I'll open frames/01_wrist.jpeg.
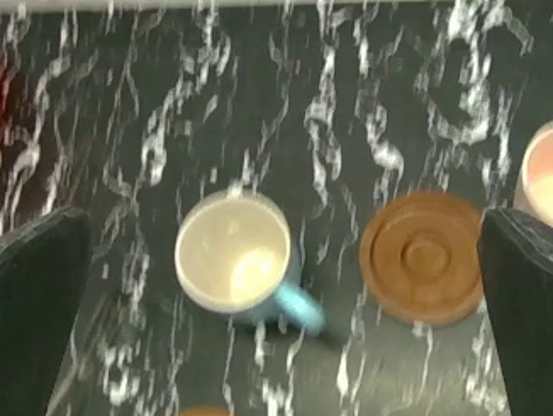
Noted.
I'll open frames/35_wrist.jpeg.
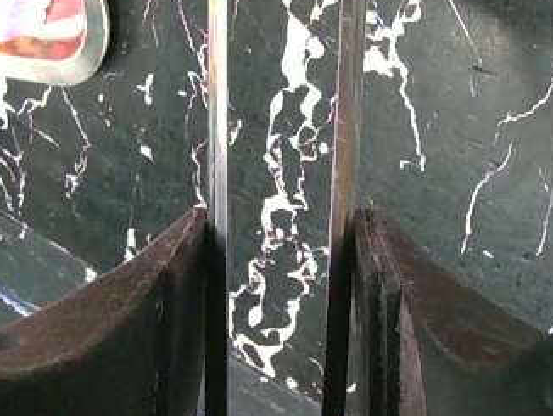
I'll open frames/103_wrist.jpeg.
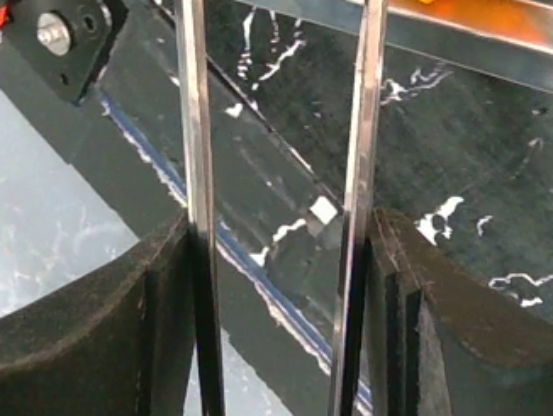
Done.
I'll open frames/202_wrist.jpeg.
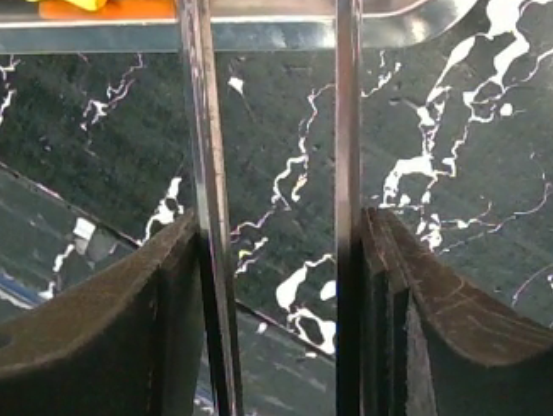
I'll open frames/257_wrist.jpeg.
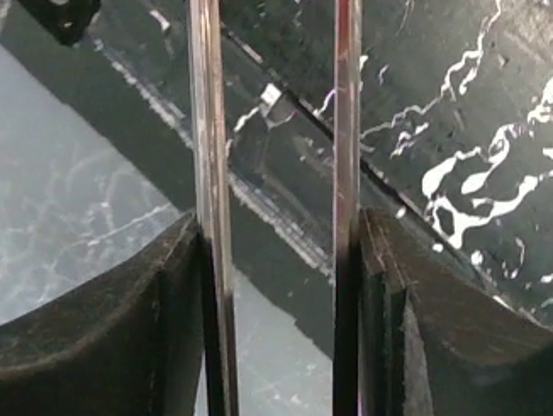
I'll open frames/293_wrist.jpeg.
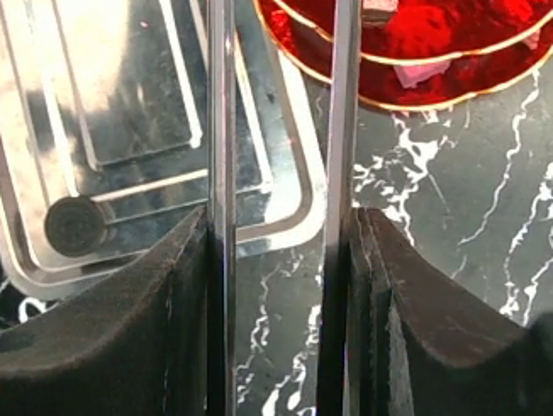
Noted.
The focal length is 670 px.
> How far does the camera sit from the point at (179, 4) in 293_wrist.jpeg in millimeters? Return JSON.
{"value_mm": 488}
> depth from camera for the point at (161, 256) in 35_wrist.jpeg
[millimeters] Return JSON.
{"value_mm": 112}
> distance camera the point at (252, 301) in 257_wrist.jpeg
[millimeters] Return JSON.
{"value_mm": 437}
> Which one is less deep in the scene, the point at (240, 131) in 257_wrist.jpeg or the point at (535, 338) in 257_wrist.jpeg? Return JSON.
{"value": "point at (535, 338) in 257_wrist.jpeg"}
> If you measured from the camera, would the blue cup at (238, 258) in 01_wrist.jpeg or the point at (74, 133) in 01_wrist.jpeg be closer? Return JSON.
{"value": "blue cup at (238, 258) in 01_wrist.jpeg"}
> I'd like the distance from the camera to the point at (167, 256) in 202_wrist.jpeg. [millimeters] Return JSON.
{"value_mm": 111}
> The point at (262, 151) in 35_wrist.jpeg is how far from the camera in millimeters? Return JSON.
{"value_mm": 298}
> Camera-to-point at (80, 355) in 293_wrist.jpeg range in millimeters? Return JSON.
{"value_mm": 67}
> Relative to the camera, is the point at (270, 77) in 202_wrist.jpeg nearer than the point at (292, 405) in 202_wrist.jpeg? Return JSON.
{"value": true}
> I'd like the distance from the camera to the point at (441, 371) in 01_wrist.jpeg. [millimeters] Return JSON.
{"value_mm": 517}
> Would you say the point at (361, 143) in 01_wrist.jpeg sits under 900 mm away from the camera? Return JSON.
{"value": true}
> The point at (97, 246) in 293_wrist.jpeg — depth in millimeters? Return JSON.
{"value_mm": 518}
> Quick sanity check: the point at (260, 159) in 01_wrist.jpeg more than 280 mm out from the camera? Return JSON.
{"value": true}
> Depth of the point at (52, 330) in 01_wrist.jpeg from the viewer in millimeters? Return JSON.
{"value_mm": 133}
